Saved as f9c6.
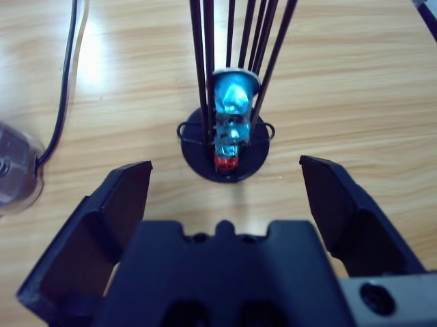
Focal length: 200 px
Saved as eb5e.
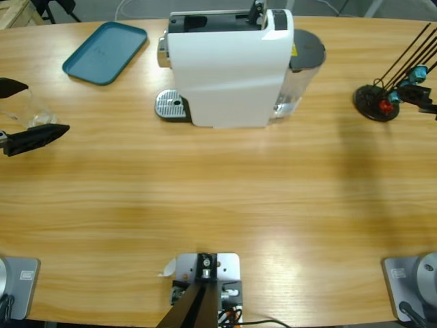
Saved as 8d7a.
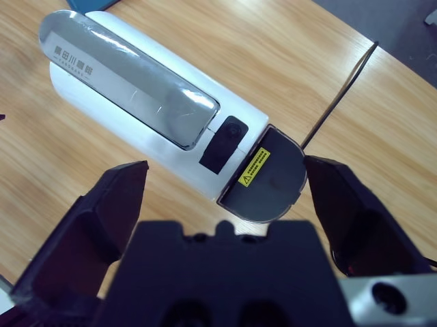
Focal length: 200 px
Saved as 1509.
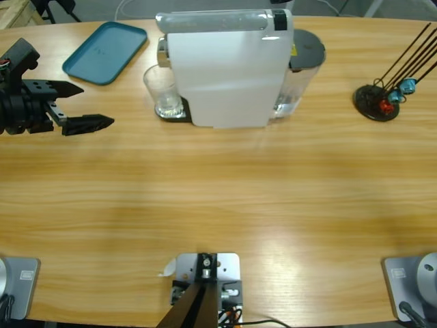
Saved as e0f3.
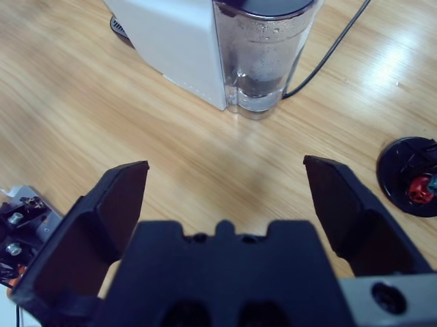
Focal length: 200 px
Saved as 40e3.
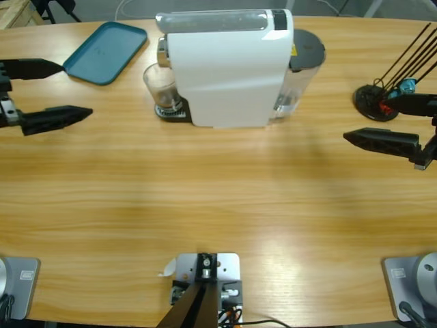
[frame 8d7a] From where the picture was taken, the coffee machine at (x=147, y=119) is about 6.7 inches away.
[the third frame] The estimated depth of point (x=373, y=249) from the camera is 2.8 inches.
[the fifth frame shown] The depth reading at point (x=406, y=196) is 10.3 inches.
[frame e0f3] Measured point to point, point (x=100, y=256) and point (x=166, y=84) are 12.6 inches apart.
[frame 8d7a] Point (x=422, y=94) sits 15.4 inches from the camera.
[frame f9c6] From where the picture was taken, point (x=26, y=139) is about 8.7 inches away.
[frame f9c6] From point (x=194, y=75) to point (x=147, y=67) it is 2.6 inches.
